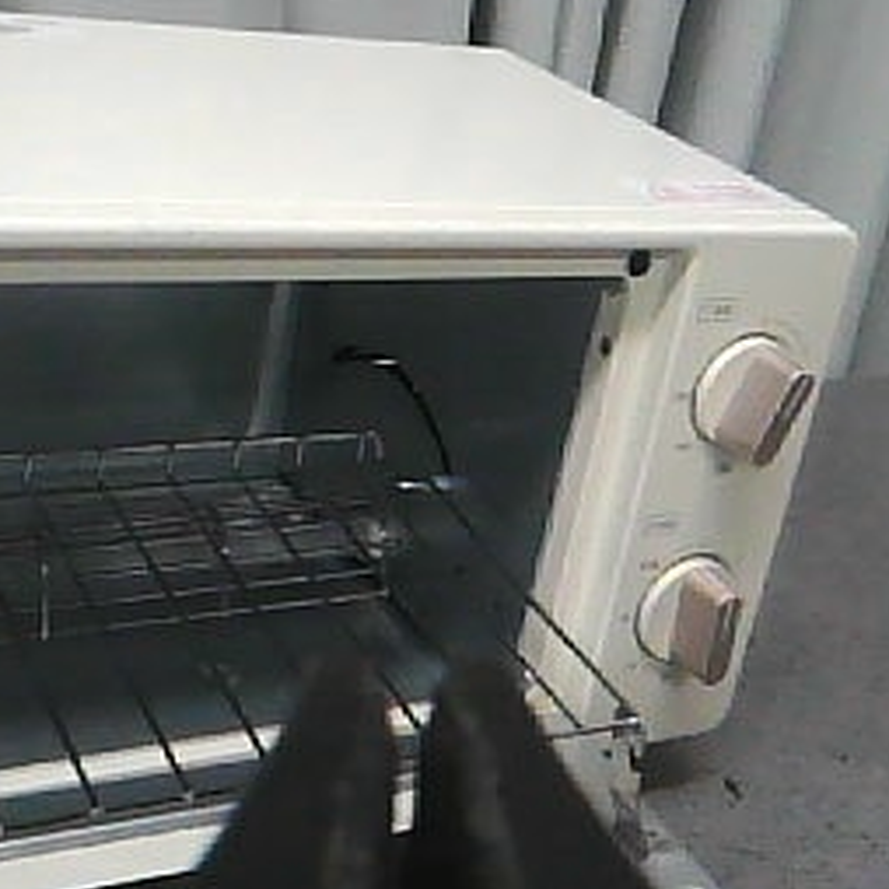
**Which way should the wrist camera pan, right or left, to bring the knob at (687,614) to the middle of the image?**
right

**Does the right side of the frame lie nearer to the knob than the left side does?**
yes

